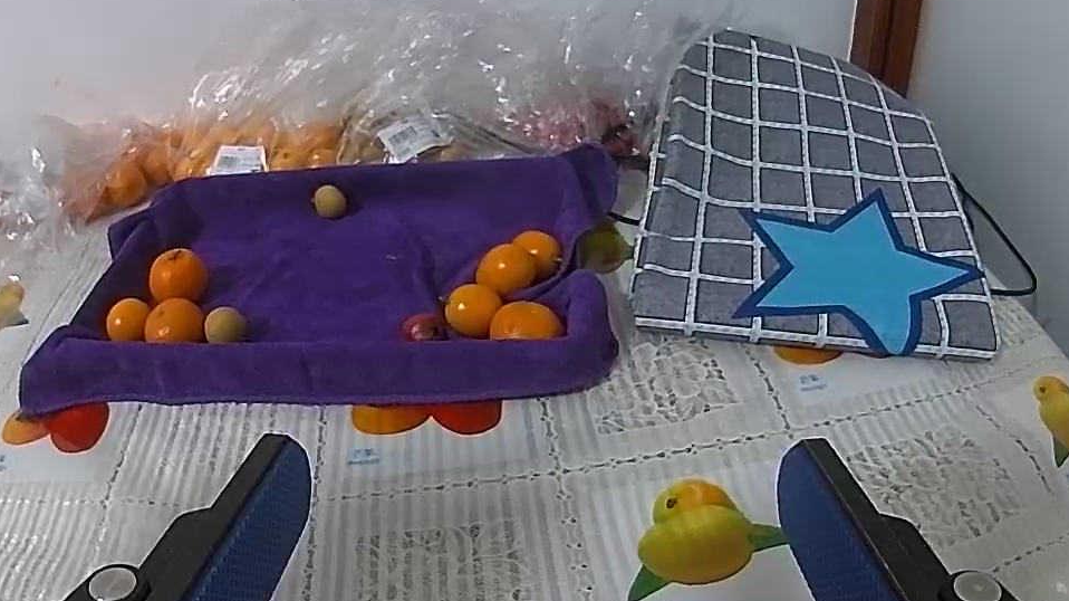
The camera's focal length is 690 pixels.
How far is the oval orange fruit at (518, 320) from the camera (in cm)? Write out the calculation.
True size ≈ 3.7 cm
Edge pixels: (491, 321), (559, 319)
Size in the image = √((559 − 491)² + (321 − 319)²) = 68 px
Distance from the camera = focal length × true size / size in the image = 690 × 3.7 / 68 = 37.5 cm
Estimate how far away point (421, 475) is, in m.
0.33
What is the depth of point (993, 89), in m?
0.52
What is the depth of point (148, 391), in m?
0.37
